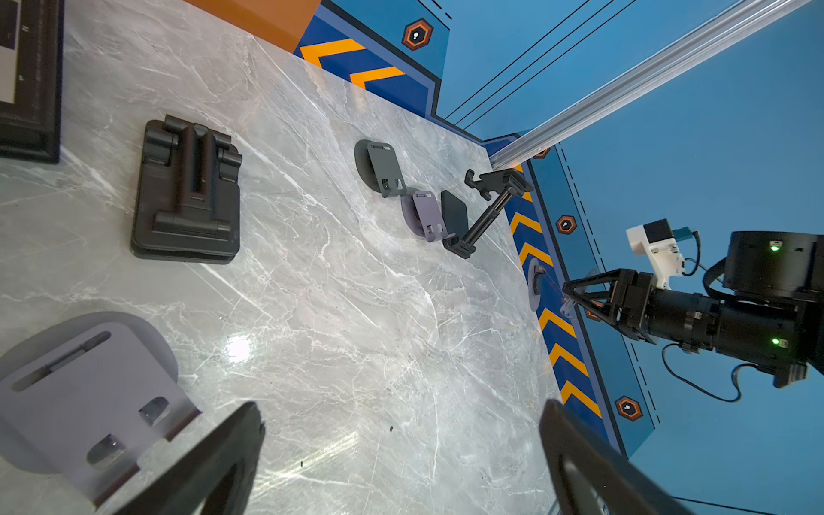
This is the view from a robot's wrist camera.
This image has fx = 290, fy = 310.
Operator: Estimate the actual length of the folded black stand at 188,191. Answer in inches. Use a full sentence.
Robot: The overall length of the folded black stand at 188,191 works out to 4.4 in.
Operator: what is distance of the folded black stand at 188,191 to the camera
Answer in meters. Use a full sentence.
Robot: Seen from the camera, the folded black stand at 188,191 lies at a depth of 0.223 m.
